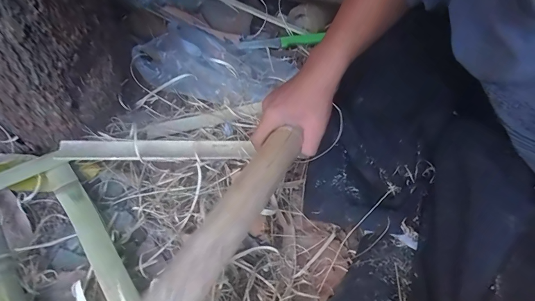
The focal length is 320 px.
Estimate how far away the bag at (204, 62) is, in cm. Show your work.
Opposite edges: (138, 44), (272, 89)
Actual span ~ 25.8 cm
Span in the image = sqrt((272 - 138)**2 + (89 - 44)**2) = 141 px
Distance from the camera = focal length * actual span / span in the image = 320 * 25.8 / 141 = 58.6 cm
